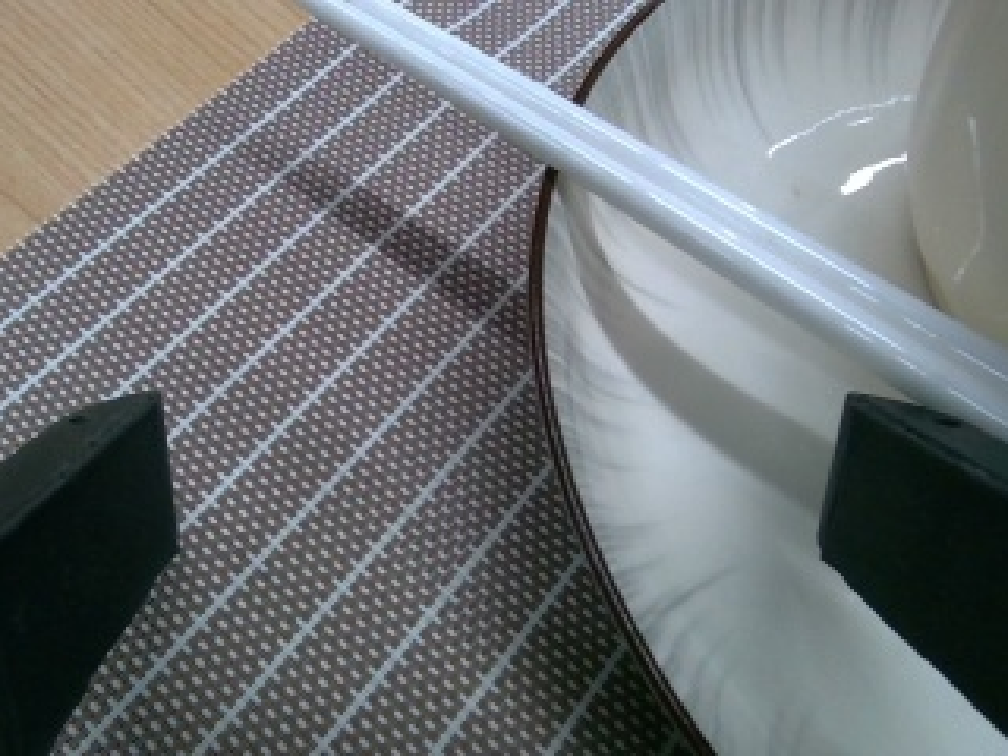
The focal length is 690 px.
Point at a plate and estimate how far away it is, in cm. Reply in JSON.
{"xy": [767, 86], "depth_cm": 13.1}
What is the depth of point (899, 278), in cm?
12.3
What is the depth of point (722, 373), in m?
0.12
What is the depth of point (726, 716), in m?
0.08
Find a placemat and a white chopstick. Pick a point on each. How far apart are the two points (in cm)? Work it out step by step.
Placemat: at (278, 278), depth ≈ 12.7 cm
White chopstick: at (943, 363), depth ≈ 7.5 cm
Offset in the image plane ≈ 8.6 cm
Depth offset = 12.7 − 7.5 = 5.2 cm
Total distance = √(offset in the image plane² + depth offset²) = √(8.6² + 5.2²) = 10.0 cm
